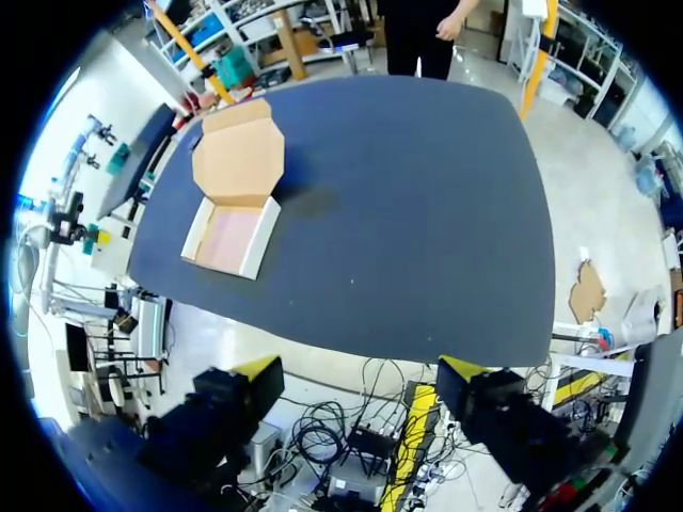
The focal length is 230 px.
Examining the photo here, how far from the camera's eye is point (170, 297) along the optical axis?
0.405 metres

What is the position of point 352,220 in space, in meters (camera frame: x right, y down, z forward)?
(-0.007, -0.087, 0.355)

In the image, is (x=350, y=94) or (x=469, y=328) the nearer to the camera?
(x=469, y=328)

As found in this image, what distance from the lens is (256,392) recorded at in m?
0.078

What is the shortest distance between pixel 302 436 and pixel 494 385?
1.127 meters

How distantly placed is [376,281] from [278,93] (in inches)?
27.04

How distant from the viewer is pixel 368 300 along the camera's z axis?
1.059 ft

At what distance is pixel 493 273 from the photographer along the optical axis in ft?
0.979

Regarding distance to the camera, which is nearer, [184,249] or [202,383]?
[202,383]

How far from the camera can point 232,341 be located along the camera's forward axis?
1.167 metres

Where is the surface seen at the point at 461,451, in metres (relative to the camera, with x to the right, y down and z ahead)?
(0.551, 0.937, 0.802)

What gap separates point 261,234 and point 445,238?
0.300 metres

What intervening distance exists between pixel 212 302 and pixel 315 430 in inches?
32.94

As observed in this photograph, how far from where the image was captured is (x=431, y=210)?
13.25 inches

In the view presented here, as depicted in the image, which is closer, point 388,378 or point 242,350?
point 388,378

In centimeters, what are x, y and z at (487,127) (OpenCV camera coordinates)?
(29.2, -32.9, 35.9)

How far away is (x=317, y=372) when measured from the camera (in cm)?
100.9

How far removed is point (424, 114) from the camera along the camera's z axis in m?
0.390

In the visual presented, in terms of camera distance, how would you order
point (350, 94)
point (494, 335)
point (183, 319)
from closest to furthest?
1. point (494, 335)
2. point (350, 94)
3. point (183, 319)

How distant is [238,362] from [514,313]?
4.458ft

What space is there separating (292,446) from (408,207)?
3.770ft

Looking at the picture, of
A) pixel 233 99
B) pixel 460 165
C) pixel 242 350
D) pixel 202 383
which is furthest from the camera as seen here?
pixel 242 350

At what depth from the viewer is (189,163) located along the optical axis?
51.8cm
